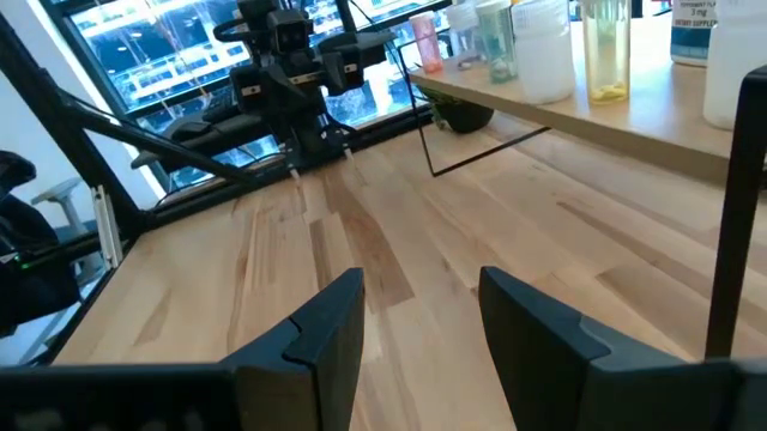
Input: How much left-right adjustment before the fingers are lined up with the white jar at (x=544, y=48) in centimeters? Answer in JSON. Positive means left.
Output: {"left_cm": -8.5}
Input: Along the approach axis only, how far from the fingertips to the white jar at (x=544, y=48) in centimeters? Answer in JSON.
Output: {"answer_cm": 16.5}
